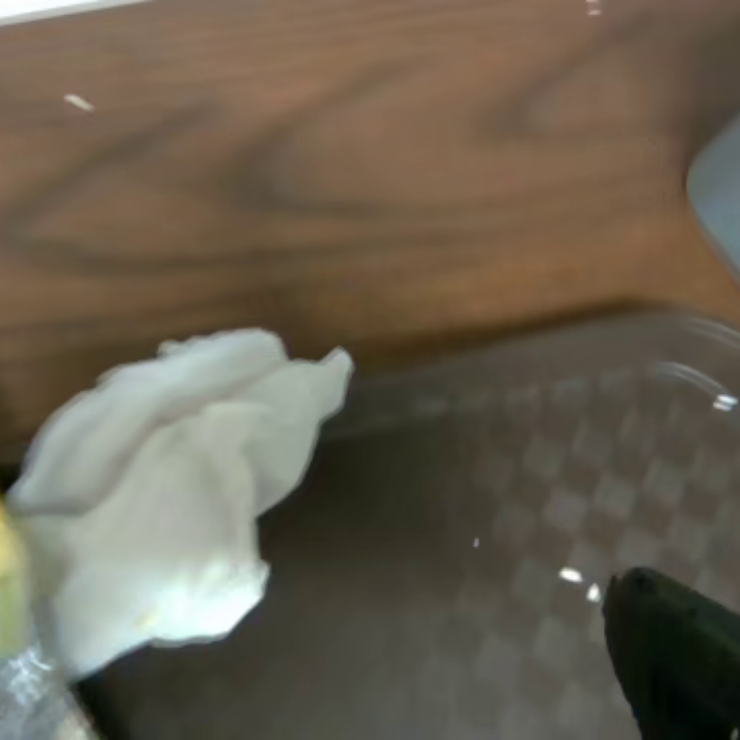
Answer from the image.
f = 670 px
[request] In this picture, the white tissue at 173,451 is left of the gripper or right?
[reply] Left for the white tissue at 173,451.
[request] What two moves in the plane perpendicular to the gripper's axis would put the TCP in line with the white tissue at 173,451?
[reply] It's 3.3 centimetres left and 2.8 centimetres down in the gripper's frame.
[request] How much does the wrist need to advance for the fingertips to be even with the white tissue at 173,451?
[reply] About 8.3 centimetres, forward only.
